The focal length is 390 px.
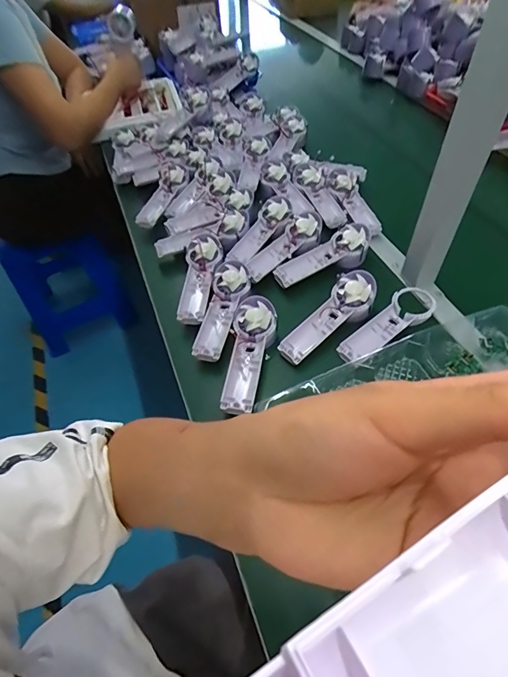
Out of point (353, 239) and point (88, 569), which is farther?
point (353, 239)

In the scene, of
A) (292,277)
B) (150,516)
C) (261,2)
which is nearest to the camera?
(150,516)

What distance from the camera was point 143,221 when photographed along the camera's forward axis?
2.455 ft

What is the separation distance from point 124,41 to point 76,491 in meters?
1.187

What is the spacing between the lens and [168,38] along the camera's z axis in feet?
3.817

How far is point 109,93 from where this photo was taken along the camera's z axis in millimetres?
1071

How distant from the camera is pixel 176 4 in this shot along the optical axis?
121.0 cm

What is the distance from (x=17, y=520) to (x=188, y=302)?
0.411 m

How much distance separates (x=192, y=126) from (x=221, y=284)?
0.520 metres

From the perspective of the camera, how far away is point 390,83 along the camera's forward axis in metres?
1.134

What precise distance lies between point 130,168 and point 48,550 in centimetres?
79.8

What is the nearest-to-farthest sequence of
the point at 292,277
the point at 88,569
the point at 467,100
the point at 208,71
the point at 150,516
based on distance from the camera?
the point at 88,569
the point at 150,516
the point at 467,100
the point at 292,277
the point at 208,71

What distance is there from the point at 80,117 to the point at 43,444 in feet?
3.753

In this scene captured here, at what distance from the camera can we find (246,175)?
835 millimetres

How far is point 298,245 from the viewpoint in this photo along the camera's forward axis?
2.240 ft

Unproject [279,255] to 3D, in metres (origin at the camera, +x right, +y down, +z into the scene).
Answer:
(0.044, -0.144, 0.677)

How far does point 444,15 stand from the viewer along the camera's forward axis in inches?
39.82

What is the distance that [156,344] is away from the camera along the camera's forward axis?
1.445 meters

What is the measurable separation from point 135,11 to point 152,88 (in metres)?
0.248

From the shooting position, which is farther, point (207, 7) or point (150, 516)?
point (207, 7)

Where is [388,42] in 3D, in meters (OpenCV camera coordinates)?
(0.389, -0.856, 1.131)

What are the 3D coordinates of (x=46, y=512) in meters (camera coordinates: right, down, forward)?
(-0.136, 0.114, 0.258)
